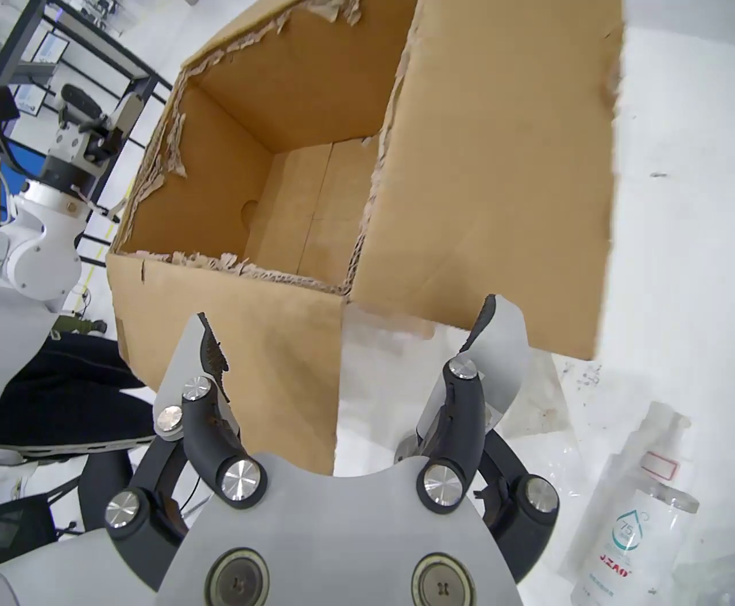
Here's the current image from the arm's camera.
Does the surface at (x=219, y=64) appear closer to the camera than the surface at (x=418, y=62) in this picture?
No
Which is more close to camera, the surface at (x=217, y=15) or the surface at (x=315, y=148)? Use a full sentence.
Of the surface at (x=217, y=15) and the surface at (x=315, y=148), the one in front from the camera's view is the surface at (x=315, y=148).
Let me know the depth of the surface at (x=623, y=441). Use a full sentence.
Measured from the camera, the surface at (x=623, y=441) is 6.8 in away.
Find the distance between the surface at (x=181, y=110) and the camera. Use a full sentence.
The photo places the surface at (x=181, y=110) at a depth of 12.1 in.
